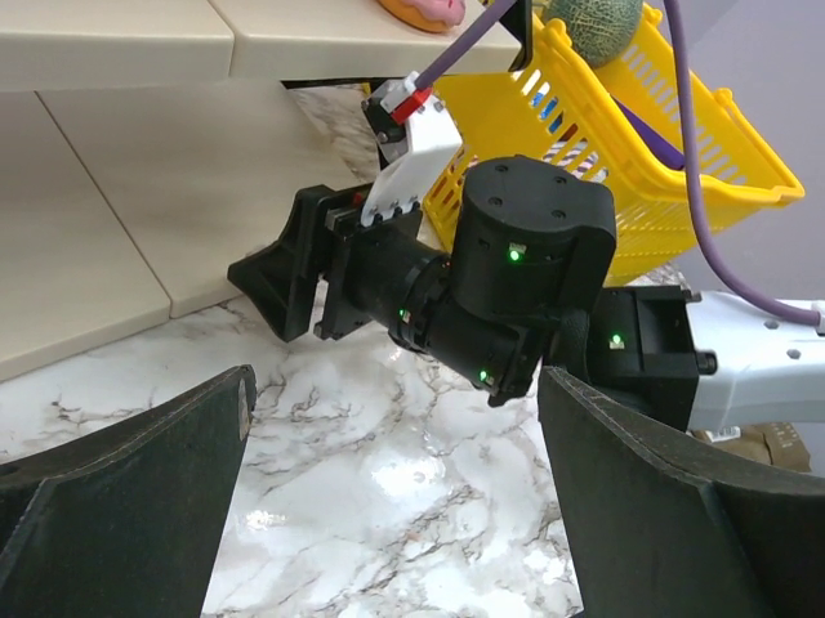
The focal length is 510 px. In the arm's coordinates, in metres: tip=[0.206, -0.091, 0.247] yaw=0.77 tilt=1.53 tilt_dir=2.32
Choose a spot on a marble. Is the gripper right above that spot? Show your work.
Marble: pixel (393, 496)
Where the gripper would land: (234, 541)
Error right in the picture ≈ 0.113 m
Error up in the picture ≈ 0.048 m
Picture right, in the arm's axes = (cos(yaw), sin(yaw)) = (cos(0.77), sin(0.77)) = (0.718, 0.696)
Picture up, in the arm's axes = (-sin(yaw), cos(yaw)) = (-0.696, 0.718)
Move = error right × picture right + error up × picture up = 0.113 × (0.718, 0.696) + 0.048 × (-0.696, 0.718) = (0.048, 0.113) m
New position = tip + move = (0.206, -0.091) + (0.048, 0.113) = (0.254, 0.022) m
Length of the move = √(0.048² + 0.113²) = 0.123 m
Lined up (within 0.02 m)? 0.123 ≥ 0.02, so no
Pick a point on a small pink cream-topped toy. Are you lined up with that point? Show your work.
Small pink cream-topped toy: pixel (445, 19)
Where the gripper would land: (234, 541)
Error right in the picture ≈ 0.013 m
Error up in the picture ≈ 0.207 m
Picture right, in the arm's axes = (cos(yaw), sin(yaw)) = (cos(0.77), sin(0.77)) = (0.718, 0.696)
Picture up, in the arm's axes = (-sin(yaw), cos(yaw)) = (-0.696, 0.718)
Move = error right × picture right + error up × picture up = 0.013 × (0.718, 0.696) + 0.207 × (-0.696, 0.718) = (-0.135, 0.158) m
New position = tip + move = (0.206, -0.091) + (-0.135, 0.158) = (0.071, 0.067) m
Length of the move = √((-0.135)² + 0.158²) = 0.208 m
Lined up (within 0.02 m)? 0.208 ≥ 0.02, so no
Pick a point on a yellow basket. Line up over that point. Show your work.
Yellow basket: pixel (496, 125)
Where the gripper would land: (234, 541)
Error right in the picture ≈ 0.134 m
Error up in the picture ≈ 0.342 m
Picture right, in the arm's axes = (cos(yaw), sin(yaw)) = (cos(0.77), sin(0.77)) = (0.718, 0.696)
Picture up, in the arm's axes = (-sin(yaw), cos(yaw)) = (-0.696, 0.718)
Move = error right × picture right + error up × picture up = 0.134 × (0.718, 0.696) + 0.342 × (-0.696, 0.718) = (-0.142, 0.339) m
New position = tip + move = (0.206, -0.091) + (-0.142, 0.339) = (0.064, 0.248) m
Length of the move = √((-0.142)² + 0.339²) = 0.368 m
Already lined up (within 0.02 m)? 0.368 ≥ 0.02, so no
